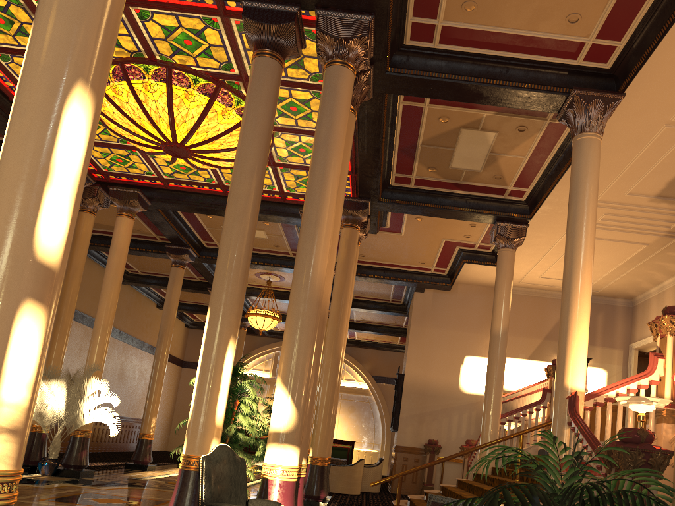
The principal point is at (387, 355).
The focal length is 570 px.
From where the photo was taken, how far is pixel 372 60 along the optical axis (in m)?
7.10

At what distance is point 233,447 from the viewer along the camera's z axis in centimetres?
638

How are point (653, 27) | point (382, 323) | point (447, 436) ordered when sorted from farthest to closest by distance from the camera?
point (382, 323) > point (447, 436) > point (653, 27)

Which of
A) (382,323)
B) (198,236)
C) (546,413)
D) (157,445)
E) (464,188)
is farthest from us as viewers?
(157,445)

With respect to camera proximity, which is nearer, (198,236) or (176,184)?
(176,184)

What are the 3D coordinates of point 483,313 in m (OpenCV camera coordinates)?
(2.99, -1.25, 17.07)

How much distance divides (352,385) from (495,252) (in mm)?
15032

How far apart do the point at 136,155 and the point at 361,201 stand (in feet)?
14.5

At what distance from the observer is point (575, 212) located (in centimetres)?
713

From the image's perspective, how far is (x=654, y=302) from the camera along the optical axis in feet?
51.2

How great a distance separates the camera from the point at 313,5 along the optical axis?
6.32 meters

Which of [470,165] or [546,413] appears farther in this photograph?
[546,413]

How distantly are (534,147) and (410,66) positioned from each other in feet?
9.28

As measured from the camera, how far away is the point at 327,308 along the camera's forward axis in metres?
6.93

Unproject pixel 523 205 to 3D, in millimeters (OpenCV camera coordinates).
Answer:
(2690, -2915, 11143)

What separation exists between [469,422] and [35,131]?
586 inches

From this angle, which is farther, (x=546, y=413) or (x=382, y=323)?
(x=382, y=323)

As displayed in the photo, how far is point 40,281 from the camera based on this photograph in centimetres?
251

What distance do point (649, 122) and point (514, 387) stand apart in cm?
919

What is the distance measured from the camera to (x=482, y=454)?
10857 mm

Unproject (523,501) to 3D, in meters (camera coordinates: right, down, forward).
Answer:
(0.57, 0.58, 2.29)

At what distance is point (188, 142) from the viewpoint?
911 cm

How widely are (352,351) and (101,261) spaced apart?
12.8m
